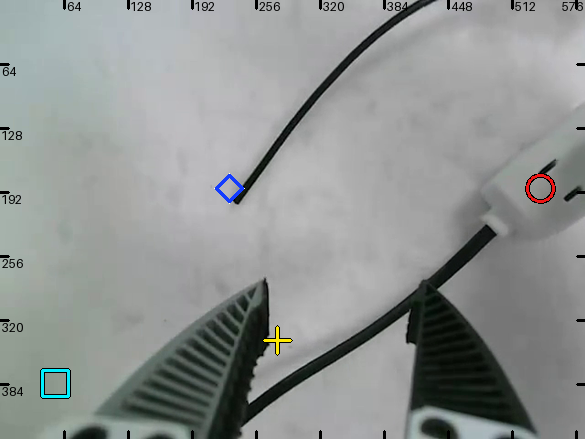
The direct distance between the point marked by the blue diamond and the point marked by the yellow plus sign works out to 6.2 cm.
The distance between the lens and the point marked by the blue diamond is 16.5 cm.
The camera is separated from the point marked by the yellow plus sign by 16.0 cm.
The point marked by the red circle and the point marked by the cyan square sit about 20.1 cm from each other.
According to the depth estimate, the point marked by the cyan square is 17.4 cm from the camera.
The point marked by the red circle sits 14.0 cm from the camera.
